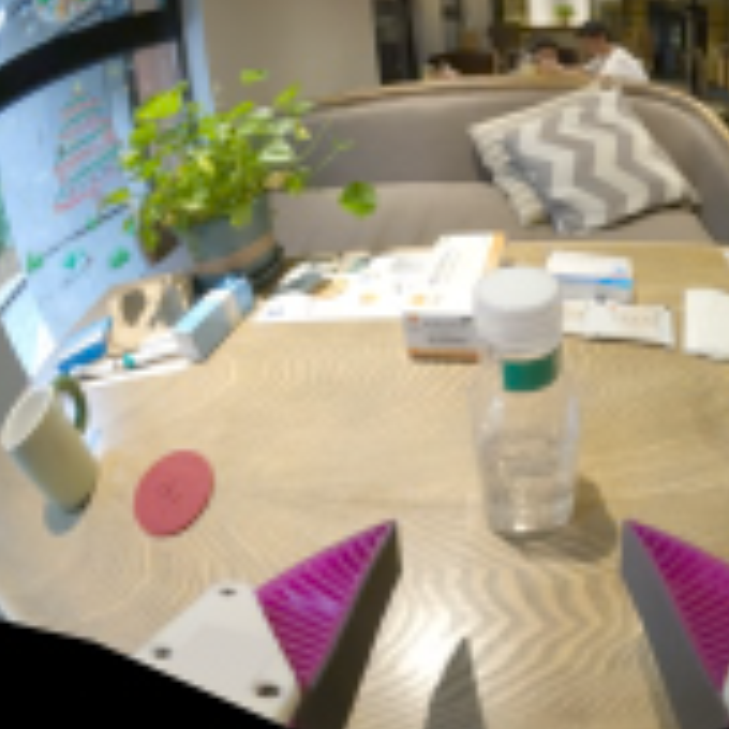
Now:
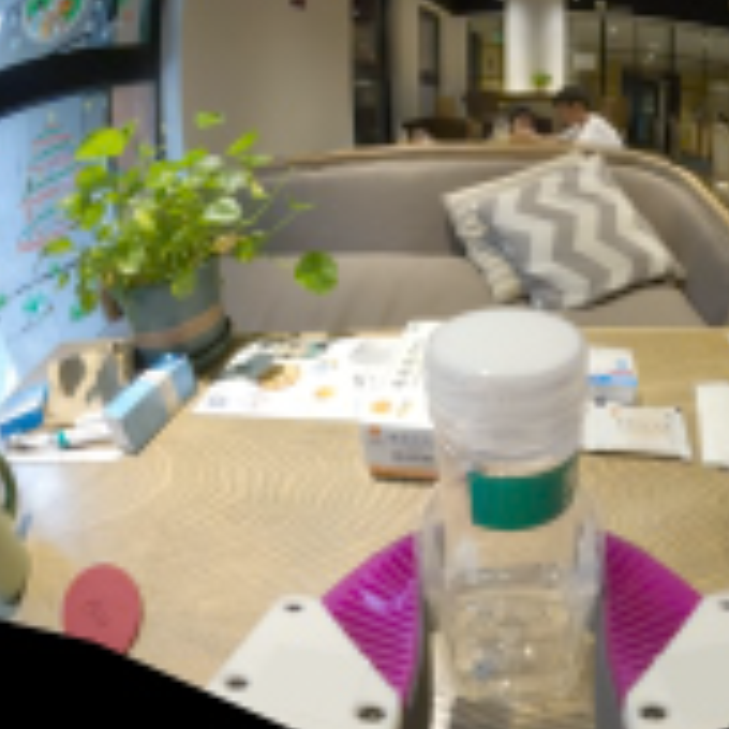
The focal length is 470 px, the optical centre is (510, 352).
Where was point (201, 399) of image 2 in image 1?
[259, 311]
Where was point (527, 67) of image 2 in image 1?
[550, 0]
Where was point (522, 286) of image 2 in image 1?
[545, 210]
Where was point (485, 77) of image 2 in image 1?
[507, 11]
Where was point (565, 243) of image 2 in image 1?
[585, 170]
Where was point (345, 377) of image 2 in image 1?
[386, 285]
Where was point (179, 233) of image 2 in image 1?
[235, 173]
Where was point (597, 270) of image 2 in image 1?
[615, 195]
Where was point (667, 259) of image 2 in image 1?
[683, 186]
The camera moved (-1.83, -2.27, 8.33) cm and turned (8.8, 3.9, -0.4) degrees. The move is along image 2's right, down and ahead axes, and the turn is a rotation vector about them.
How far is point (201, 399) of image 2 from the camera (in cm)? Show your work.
In image 1: (259, 311)
Lens distortion: too large to triangulate
Depth by eye: about 40.1 cm
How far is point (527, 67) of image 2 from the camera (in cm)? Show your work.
In image 1: (550, 0)
Lens distortion: too large to triangulate
Depth by eye: about 432.6 cm
